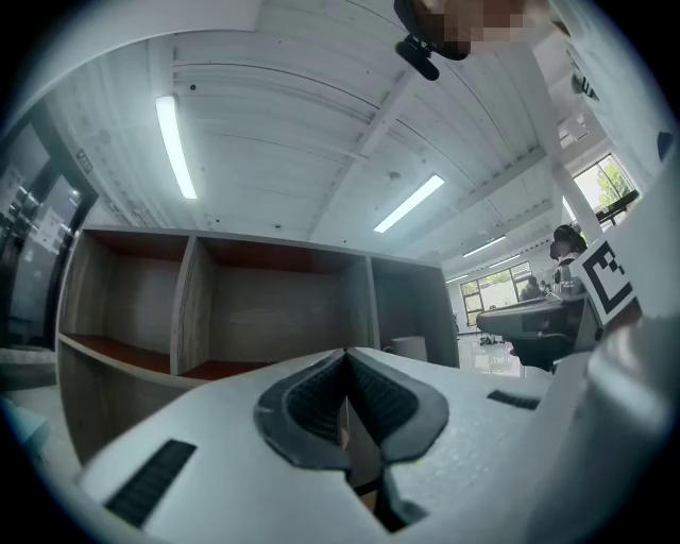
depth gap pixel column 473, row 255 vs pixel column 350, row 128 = 2.39 m.
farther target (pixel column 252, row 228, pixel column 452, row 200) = Pixel column 252, row 228.
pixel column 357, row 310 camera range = 0.33 m.
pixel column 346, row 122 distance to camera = 1.26 m.
